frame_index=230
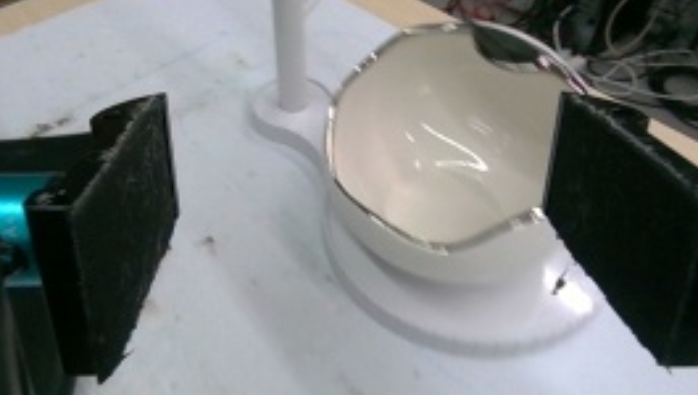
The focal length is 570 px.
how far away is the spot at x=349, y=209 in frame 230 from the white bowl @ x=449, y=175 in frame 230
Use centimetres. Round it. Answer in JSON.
{"value_cm": 9}
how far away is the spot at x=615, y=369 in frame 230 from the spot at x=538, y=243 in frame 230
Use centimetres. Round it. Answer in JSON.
{"value_cm": 9}
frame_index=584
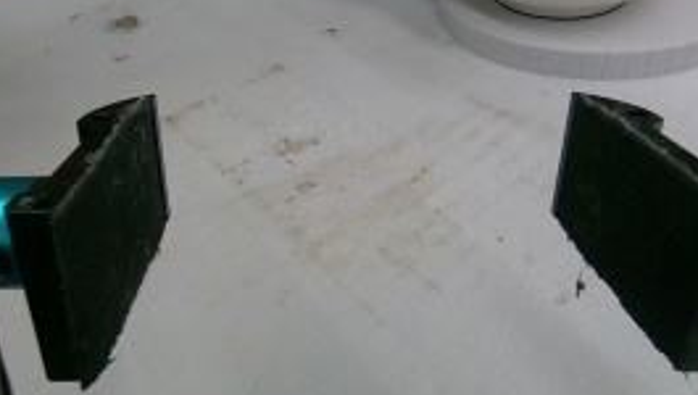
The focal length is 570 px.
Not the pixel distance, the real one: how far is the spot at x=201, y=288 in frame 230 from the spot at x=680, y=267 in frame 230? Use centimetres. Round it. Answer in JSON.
{"value_cm": 27}
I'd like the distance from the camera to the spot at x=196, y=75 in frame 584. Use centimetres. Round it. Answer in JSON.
{"value_cm": 33}
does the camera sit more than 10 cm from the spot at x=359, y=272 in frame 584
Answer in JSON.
{"value": true}
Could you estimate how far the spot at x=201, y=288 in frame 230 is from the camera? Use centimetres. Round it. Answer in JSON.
{"value_cm": 31}
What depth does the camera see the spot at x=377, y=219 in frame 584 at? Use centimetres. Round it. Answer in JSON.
{"value_cm": 23}
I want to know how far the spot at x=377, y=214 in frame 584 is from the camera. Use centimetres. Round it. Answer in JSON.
{"value_cm": 23}
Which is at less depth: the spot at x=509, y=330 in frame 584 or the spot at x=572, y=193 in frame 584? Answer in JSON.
{"value": "spot at x=572, y=193 in frame 584"}
